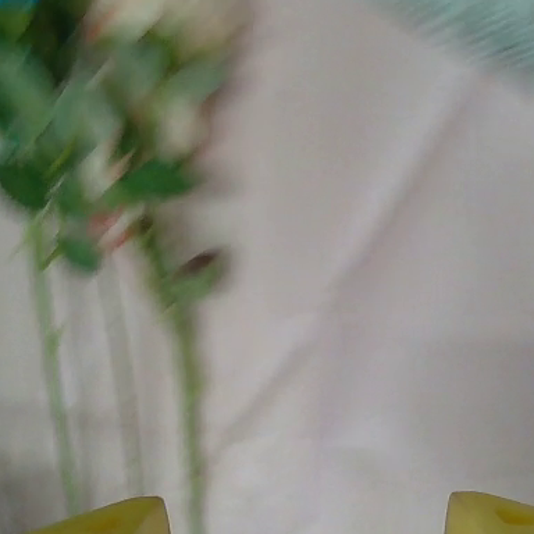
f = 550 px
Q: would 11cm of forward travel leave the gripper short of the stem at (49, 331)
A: Yes
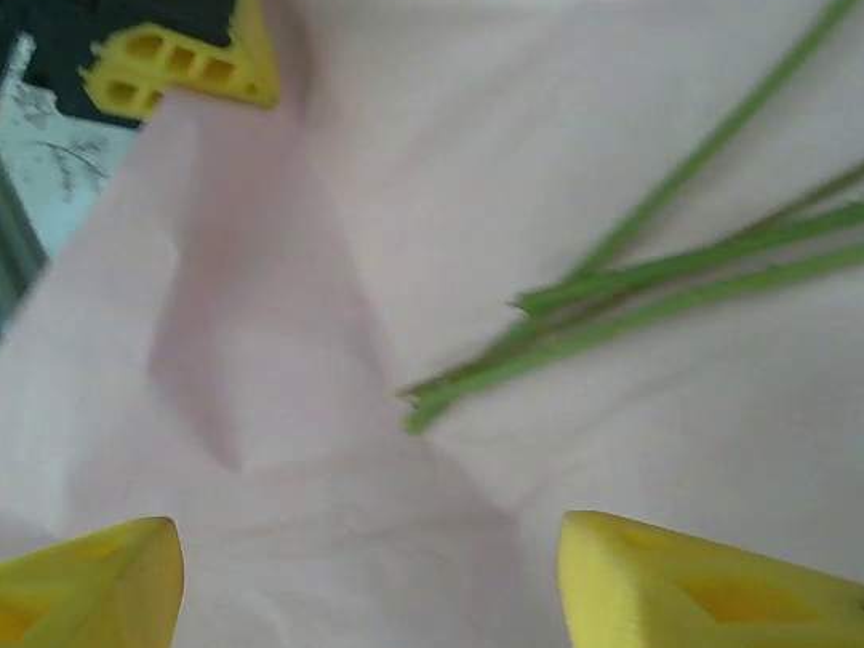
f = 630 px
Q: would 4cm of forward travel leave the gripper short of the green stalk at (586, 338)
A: Yes
